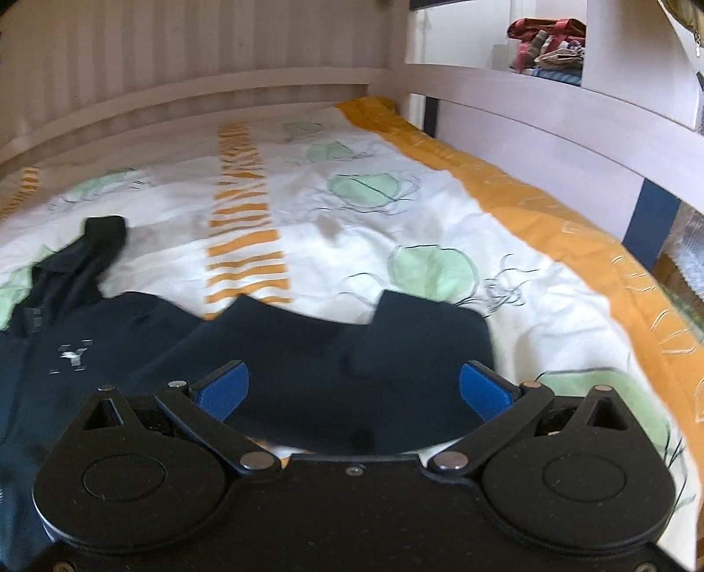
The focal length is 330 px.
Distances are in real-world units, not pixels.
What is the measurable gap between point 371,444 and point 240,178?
57.7 centimetres

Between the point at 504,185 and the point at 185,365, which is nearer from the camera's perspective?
the point at 185,365

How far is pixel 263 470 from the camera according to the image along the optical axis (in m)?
0.05

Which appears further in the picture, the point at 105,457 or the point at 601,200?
the point at 601,200

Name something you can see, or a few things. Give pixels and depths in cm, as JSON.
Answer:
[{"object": "hood", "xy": [94, 247], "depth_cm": 32.5}, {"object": "pale side rail", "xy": [550, 128], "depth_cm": 50.2}, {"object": "sleeve cuff", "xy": [431, 321], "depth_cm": 24.5}]

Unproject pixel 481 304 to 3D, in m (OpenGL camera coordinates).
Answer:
(0.130, -0.015, -0.321)

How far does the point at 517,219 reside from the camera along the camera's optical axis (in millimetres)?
430

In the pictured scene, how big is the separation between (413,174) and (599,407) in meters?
0.56

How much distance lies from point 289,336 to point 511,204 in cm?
41.1

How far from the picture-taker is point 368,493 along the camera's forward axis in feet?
0.16

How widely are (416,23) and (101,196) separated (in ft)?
3.56

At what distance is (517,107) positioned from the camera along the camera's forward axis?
0.56 m

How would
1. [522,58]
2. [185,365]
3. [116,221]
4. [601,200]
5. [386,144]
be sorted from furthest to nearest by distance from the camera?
[522,58]
[386,144]
[601,200]
[116,221]
[185,365]

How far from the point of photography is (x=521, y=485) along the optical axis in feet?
0.15

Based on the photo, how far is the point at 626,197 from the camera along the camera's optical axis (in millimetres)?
390

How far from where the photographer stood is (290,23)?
2.796 feet

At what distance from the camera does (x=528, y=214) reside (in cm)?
42.9

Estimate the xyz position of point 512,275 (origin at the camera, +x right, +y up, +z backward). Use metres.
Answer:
(0.185, 0.017, -0.354)
